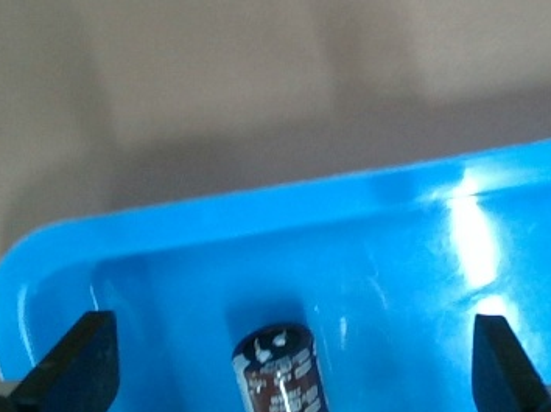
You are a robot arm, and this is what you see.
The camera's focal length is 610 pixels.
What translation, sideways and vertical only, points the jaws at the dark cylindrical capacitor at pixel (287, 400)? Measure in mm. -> left by 6 millimeters, then down by 38 millimeters
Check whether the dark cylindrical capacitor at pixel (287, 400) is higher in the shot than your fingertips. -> no
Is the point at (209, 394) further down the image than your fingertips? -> yes
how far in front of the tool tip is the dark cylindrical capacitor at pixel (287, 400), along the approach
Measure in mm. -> 39 millimeters
